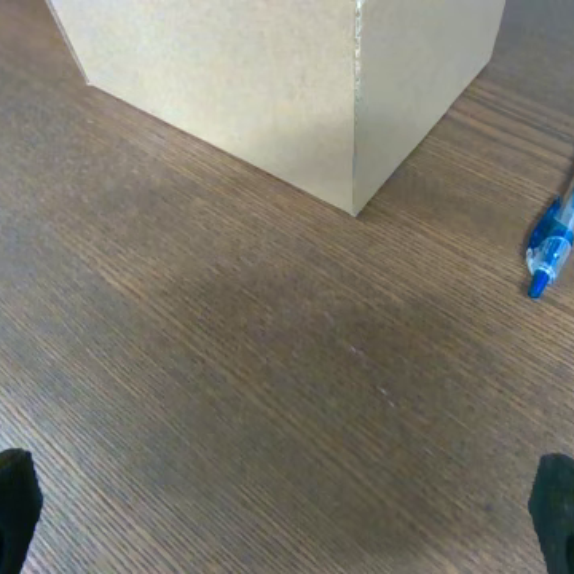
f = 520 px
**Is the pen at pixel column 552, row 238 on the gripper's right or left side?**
Right!

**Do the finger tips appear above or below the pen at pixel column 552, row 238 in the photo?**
In the photo, the finger tips are below the pen at pixel column 552, row 238.

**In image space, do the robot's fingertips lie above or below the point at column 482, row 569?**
In the camera image, the robot's fingertips are above the point at column 482, row 569.

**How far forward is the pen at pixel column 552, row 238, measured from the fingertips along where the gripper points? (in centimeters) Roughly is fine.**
Still 13cm.

